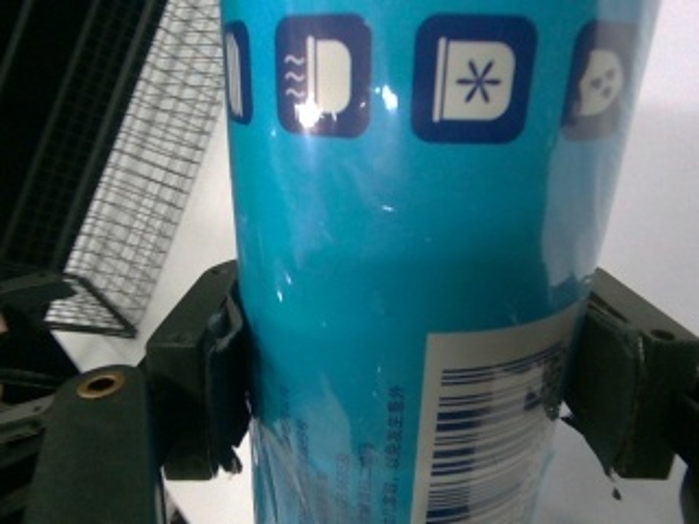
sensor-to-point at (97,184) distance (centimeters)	49.8
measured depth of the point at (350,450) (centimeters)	6.9
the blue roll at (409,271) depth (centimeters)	5.8
